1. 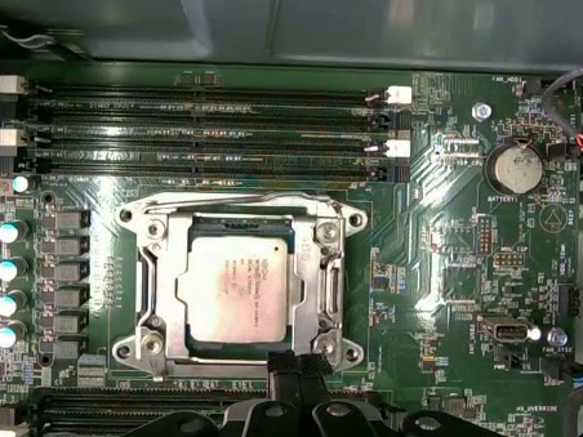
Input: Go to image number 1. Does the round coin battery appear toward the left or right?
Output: Right
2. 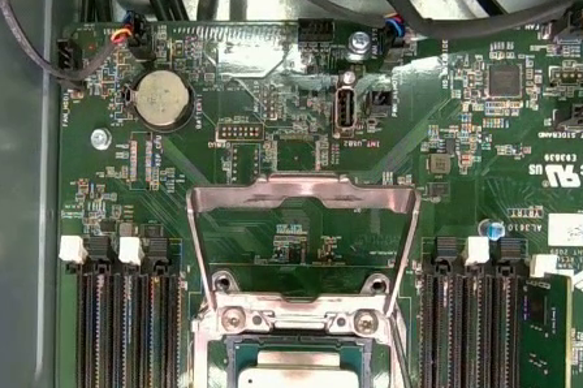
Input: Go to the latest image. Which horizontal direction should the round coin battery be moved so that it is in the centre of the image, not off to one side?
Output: Right
